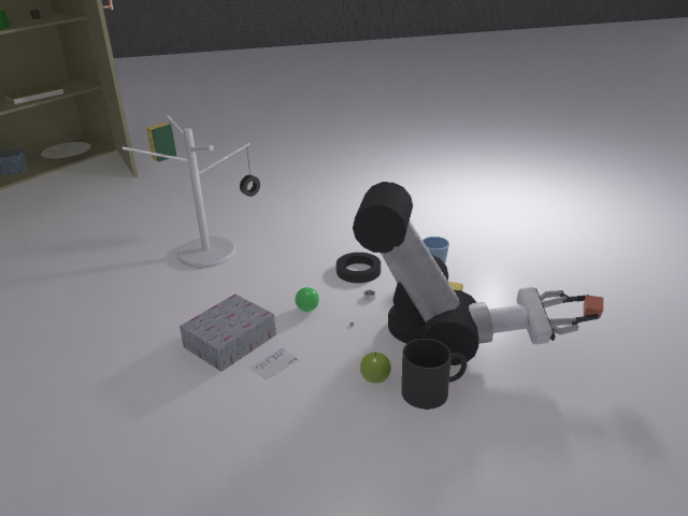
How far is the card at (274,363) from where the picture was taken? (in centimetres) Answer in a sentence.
The camera is 124 centimetres from the card at (274,363).

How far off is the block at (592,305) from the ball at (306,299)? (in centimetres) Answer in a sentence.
My estimate is 58 centimetres.

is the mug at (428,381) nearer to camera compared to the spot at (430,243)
Yes.

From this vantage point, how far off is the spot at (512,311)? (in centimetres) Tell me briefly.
Maybe 121 centimetres.

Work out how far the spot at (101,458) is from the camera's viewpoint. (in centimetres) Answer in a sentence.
It's roughly 103 centimetres from the lens.

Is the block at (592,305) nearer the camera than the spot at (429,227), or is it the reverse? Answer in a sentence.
The block at (592,305) is closer.

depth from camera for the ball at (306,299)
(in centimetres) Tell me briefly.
Maybe 137 centimetres.

